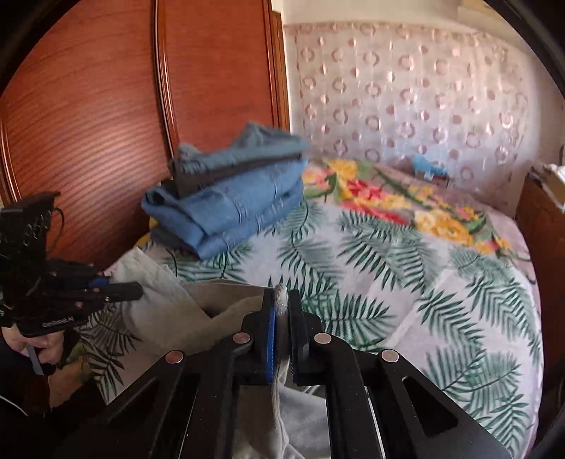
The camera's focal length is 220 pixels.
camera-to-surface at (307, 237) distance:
31.4 cm.
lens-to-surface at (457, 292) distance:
19.7 cm.
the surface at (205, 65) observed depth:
68.3 cm.
